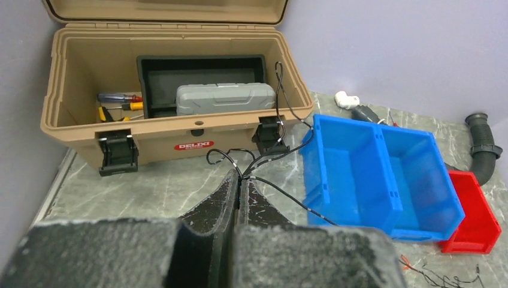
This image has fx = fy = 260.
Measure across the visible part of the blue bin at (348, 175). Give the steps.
Physical size ≈ 18.6 cm
Edge pixels: (304, 164), (395, 181)
Size in the image = √((395 − 304)² + (181 − 164)²) = 93 px
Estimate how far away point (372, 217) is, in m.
0.54
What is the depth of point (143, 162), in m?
0.53
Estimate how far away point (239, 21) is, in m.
0.56
